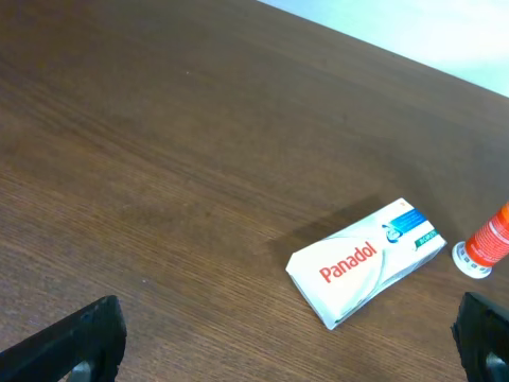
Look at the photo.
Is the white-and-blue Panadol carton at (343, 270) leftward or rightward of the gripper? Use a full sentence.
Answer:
In this image, the white-and-blue Panadol carton at (343, 270) sits on the gripper's right.
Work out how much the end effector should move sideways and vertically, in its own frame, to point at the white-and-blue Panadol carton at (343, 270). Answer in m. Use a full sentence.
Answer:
The in-plane displacement from the gripper axis to the white-and-blue Panadol carton at (343, 270) amounts to 0.034 m right and 0.076 m down.
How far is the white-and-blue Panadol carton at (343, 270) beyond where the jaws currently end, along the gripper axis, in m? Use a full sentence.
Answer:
The approach-axis offset between the TCP and the white-and-blue Panadol carton at (343, 270) is 0.113 m.
